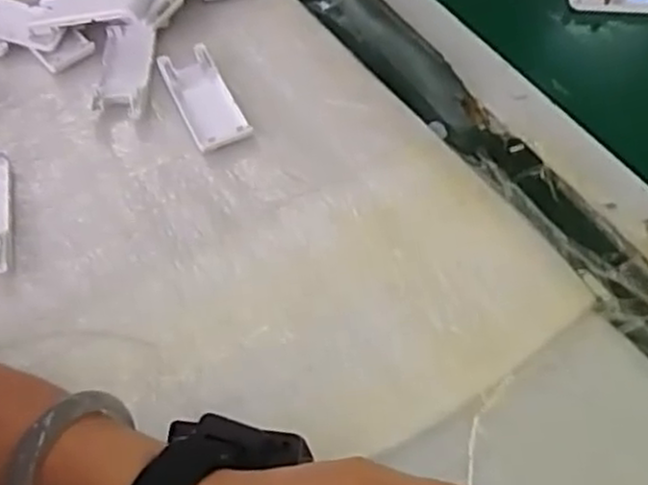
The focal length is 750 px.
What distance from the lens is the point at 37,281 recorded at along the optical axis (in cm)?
45.7

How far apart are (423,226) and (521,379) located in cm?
11.0

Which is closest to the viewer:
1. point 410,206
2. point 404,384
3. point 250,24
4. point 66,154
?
point 404,384

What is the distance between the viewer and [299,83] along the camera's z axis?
559mm

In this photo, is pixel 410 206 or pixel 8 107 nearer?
pixel 410 206

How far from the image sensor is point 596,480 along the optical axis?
385 millimetres

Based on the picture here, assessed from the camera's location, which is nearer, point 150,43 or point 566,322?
point 566,322

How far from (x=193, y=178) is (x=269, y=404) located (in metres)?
0.187

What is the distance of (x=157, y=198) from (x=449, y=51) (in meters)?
0.253

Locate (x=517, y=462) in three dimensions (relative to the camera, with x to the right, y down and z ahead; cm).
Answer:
(9.9, 11.3, 38.8)

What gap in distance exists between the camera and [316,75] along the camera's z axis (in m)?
0.563

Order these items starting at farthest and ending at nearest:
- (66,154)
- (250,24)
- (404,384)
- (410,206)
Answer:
(250,24)
(66,154)
(410,206)
(404,384)

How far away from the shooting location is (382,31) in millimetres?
574

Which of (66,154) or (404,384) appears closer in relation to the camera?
(404,384)

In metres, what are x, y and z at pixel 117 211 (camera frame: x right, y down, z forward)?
(-0.138, -0.021, 0.494)

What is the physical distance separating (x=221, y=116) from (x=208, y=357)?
19.5 centimetres

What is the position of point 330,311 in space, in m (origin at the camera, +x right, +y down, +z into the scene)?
(0.003, 0.039, 0.424)

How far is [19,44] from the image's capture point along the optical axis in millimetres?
584

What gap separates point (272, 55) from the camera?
0.579 m

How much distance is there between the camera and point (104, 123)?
0.539 metres

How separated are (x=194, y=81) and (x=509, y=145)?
0.748ft

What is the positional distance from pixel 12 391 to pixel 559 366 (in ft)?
0.945

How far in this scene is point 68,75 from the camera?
0.571 metres
